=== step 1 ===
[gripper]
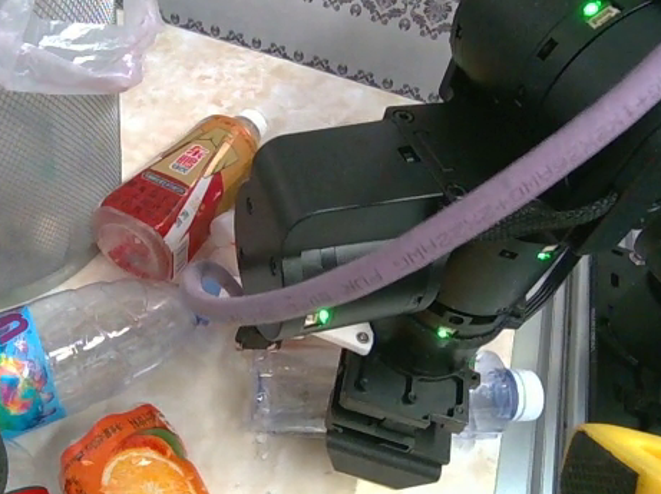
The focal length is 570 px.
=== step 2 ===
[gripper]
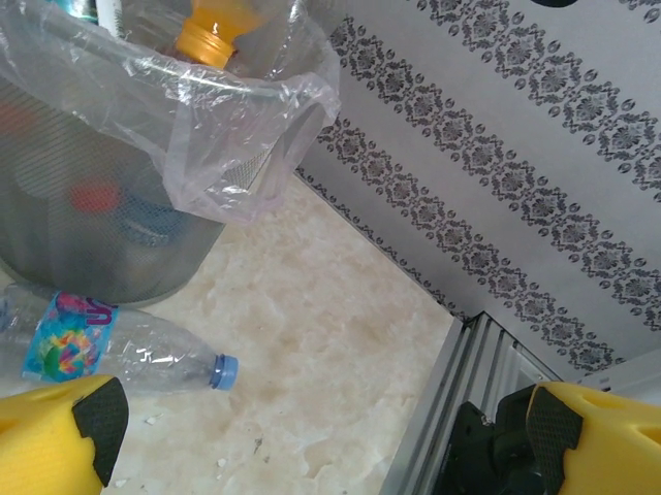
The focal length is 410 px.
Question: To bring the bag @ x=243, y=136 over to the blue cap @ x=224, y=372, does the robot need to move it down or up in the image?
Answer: down

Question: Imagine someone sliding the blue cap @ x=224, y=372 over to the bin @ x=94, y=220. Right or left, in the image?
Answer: left

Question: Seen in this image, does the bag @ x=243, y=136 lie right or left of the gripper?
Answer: left

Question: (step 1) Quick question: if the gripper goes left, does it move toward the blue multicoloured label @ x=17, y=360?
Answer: yes

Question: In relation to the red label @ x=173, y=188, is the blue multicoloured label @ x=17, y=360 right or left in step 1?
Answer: left

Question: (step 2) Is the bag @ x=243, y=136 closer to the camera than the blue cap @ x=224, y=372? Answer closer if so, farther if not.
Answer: closer

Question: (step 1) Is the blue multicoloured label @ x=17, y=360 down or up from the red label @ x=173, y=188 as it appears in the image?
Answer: down

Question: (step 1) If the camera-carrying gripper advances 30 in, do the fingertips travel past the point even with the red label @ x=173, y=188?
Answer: yes

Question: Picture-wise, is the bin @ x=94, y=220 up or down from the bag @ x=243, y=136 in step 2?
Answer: down

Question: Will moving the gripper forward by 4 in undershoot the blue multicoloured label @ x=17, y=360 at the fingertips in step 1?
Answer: yes

